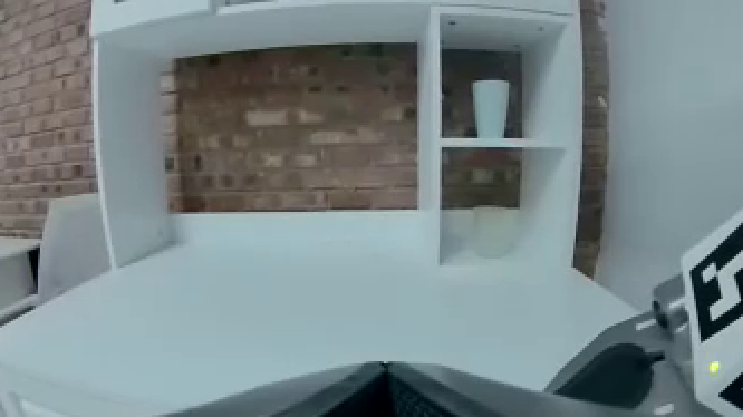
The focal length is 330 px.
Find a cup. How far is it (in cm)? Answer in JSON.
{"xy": [489, 108], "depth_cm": 67.5}
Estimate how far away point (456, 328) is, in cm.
43.6
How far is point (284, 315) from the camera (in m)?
0.472
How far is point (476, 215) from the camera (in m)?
0.710
